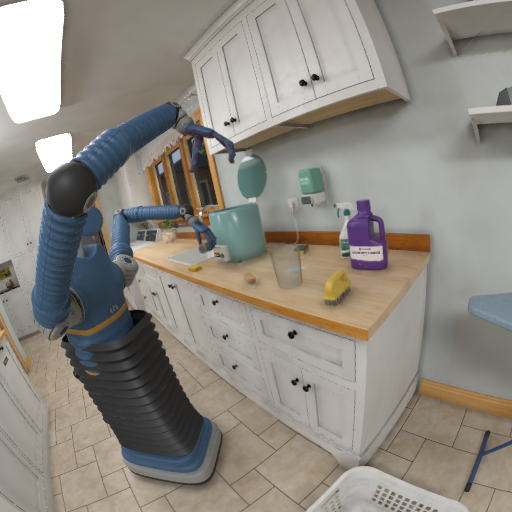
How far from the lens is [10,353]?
4.329ft

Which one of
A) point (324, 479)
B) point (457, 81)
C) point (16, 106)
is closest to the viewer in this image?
point (457, 81)

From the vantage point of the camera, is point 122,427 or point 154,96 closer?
point 122,427

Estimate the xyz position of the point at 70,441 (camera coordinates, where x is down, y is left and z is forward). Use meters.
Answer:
(1.377, 1.377, 1.216)

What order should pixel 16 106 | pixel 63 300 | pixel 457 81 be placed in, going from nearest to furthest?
pixel 63 300
pixel 457 81
pixel 16 106

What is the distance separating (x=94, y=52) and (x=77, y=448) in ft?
8.592

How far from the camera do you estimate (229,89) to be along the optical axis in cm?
127.1

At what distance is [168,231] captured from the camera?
2.977 m

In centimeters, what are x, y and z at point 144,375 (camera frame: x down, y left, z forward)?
(47.2, 44.0, 88.4)

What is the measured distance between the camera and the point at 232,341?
1418 millimetres

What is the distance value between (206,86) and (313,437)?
2145 mm

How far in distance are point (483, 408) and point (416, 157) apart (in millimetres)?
1422

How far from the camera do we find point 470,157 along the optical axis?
748mm

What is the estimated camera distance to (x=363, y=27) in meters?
0.625

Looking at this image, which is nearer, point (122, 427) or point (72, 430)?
point (122, 427)

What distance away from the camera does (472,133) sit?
0.703 meters

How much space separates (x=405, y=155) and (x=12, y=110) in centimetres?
241.0

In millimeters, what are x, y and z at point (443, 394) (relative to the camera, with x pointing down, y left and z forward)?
(814, -1102, 1089)

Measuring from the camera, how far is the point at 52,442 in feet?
3.838

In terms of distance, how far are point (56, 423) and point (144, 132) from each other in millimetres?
2342

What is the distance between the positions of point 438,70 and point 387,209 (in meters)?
0.721

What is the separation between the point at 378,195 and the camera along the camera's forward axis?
1160mm

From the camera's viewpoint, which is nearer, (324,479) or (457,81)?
(457,81)
